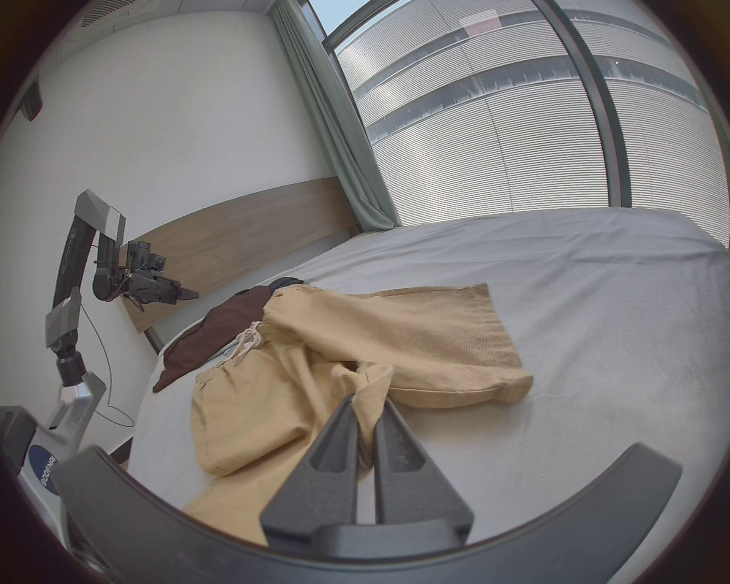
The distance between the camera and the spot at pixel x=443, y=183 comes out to 101.5 cm.
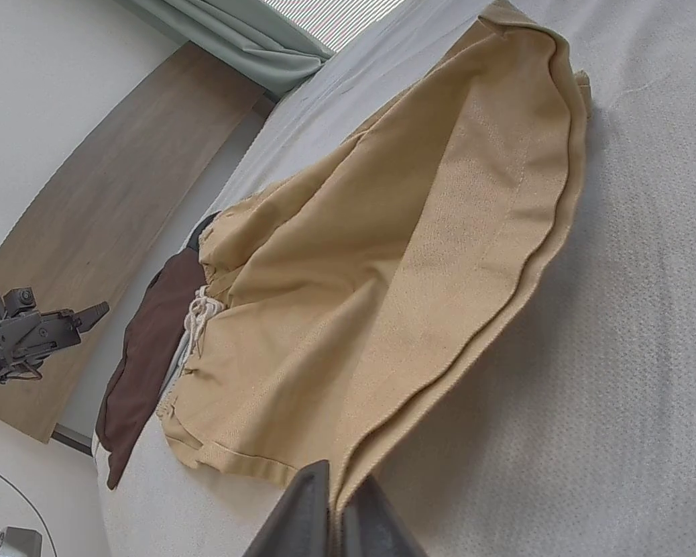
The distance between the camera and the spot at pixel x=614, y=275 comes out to 11.3 cm.
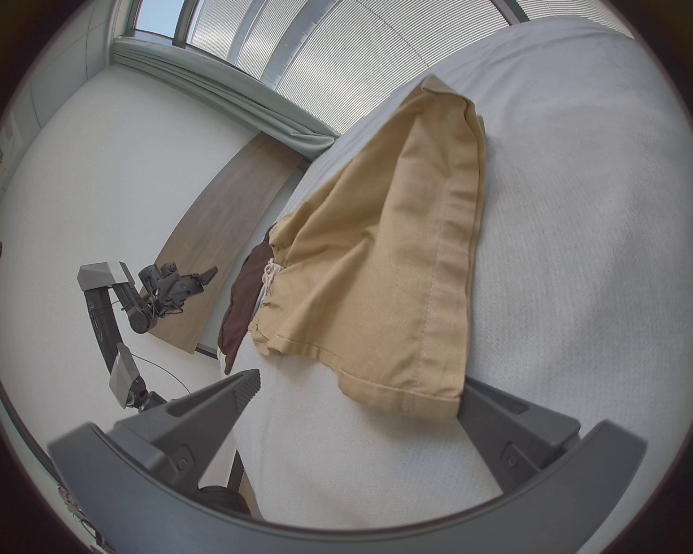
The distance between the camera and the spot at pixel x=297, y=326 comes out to 17.6 cm.
